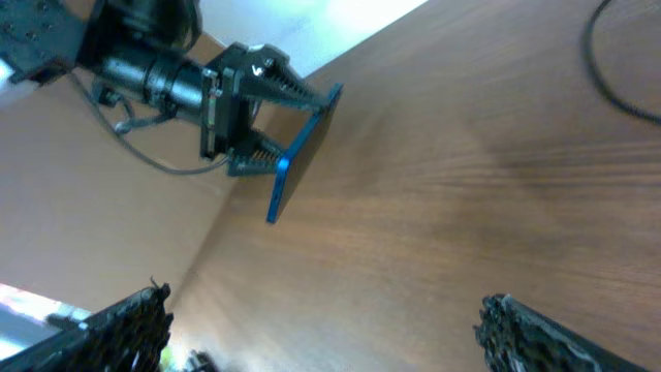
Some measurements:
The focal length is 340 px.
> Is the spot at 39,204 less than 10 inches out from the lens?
nope
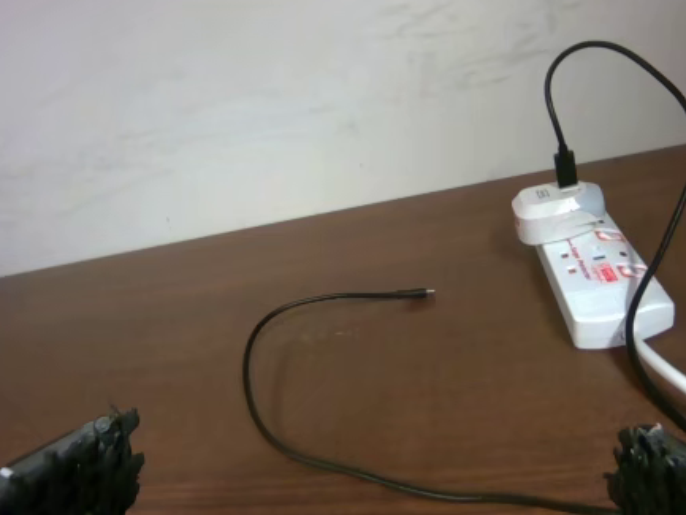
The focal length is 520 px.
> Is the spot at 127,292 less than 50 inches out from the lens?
yep
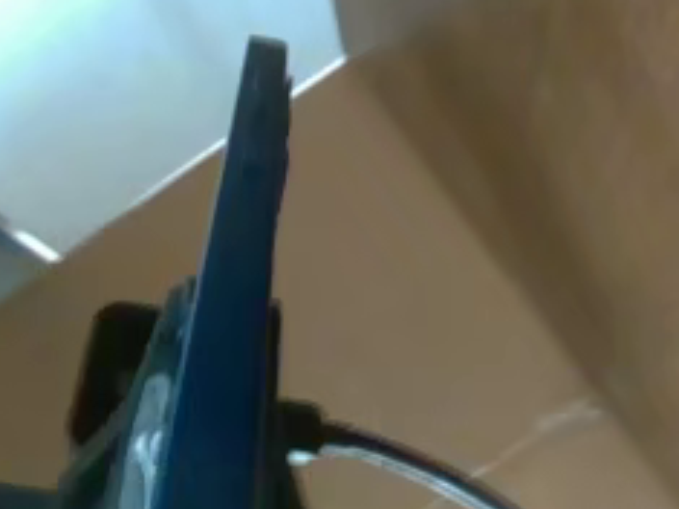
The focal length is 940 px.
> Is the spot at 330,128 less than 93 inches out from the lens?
yep
